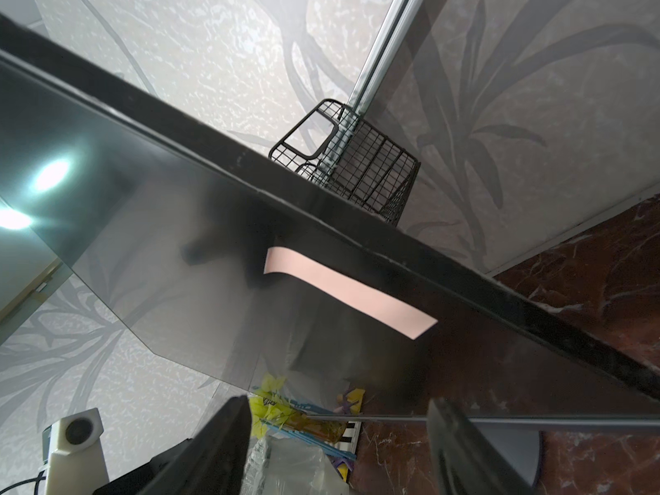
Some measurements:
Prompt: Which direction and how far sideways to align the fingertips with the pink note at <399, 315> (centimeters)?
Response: 2.8 centimeters to the right

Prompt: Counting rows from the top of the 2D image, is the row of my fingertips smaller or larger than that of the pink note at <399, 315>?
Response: larger

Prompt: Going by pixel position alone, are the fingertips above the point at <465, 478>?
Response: yes

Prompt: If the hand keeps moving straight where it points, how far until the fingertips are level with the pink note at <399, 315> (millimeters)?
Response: 39 millimeters

